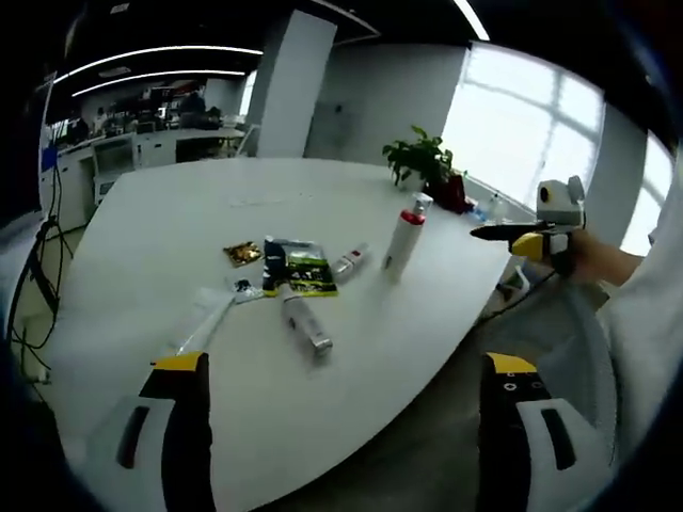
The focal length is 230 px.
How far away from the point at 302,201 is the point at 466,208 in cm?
84.9

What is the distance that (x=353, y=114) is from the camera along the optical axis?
2.913 metres

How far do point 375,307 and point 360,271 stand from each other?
9.2 cm

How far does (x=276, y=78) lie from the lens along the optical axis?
2.023 meters

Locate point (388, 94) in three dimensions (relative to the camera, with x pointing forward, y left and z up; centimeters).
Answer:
(246.0, -57.5, 218.8)

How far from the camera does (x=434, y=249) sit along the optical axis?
0.601 metres

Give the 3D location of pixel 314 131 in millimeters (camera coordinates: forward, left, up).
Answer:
(3513, 564, 2173)

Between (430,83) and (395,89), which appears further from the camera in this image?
(395,89)

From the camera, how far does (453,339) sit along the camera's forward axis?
0.324 meters

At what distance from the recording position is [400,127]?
250.3 cm

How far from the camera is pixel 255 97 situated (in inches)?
90.42

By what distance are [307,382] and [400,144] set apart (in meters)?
1.088

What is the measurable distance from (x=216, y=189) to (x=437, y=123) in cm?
255.4

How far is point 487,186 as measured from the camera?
204.3 centimetres

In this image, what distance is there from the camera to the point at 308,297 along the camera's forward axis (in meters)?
0.337

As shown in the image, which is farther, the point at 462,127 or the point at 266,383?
the point at 462,127

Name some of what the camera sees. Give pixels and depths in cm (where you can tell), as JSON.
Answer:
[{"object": "table", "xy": [160, 213], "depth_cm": 41.7}, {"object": "clear tube", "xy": [306, 323]}]

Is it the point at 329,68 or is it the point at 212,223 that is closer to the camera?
the point at 212,223
